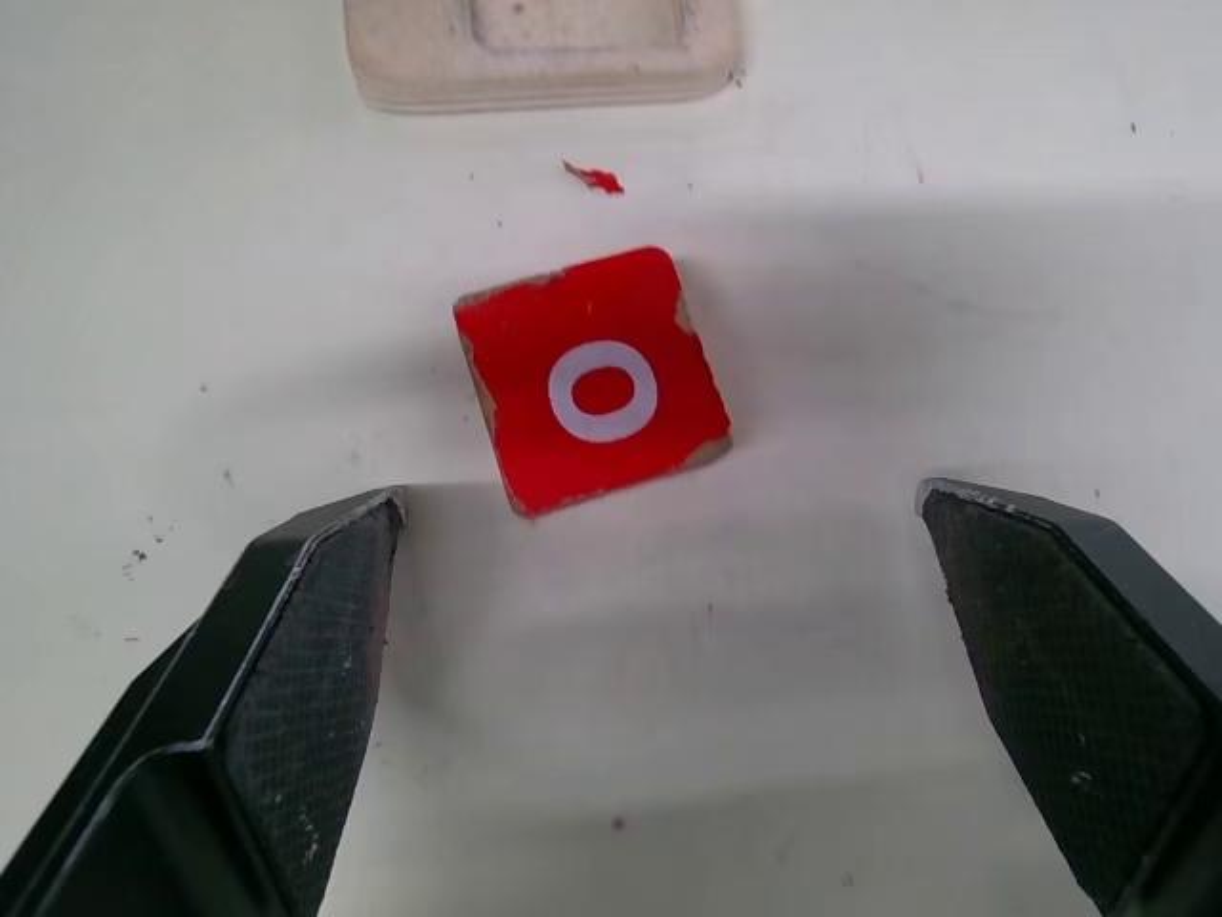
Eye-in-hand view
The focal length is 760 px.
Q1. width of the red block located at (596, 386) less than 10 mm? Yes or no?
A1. no

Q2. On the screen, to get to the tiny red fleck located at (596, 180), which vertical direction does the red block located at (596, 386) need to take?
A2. up

